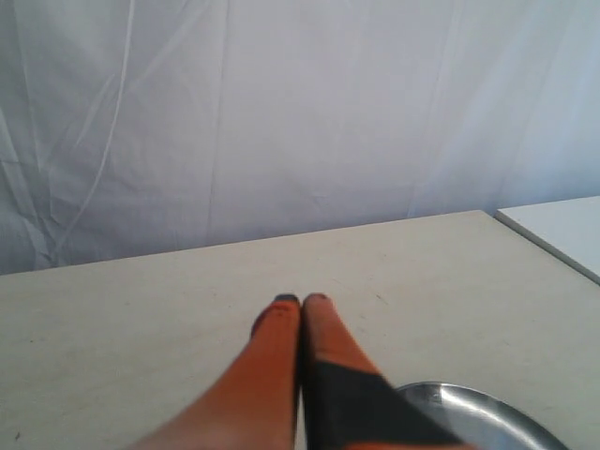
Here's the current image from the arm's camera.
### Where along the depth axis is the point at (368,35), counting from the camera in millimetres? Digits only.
763

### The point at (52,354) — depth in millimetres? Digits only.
483

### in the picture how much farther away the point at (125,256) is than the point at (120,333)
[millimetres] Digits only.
258

